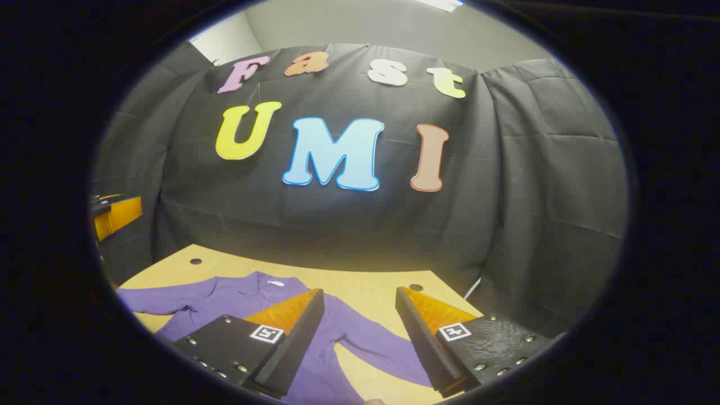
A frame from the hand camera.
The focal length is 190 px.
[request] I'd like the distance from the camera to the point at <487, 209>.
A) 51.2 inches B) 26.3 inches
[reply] B
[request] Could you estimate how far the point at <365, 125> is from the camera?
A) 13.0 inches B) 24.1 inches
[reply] B
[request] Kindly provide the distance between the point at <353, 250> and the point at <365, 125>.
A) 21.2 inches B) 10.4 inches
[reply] A
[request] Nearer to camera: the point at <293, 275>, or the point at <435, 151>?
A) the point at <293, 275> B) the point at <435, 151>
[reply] A
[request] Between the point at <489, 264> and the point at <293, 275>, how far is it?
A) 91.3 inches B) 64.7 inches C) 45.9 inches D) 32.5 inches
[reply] D
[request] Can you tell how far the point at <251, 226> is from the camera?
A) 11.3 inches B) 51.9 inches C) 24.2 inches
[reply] C
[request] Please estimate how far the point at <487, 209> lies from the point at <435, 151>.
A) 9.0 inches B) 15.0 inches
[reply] B
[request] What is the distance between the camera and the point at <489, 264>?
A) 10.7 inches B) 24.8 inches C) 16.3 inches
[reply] B
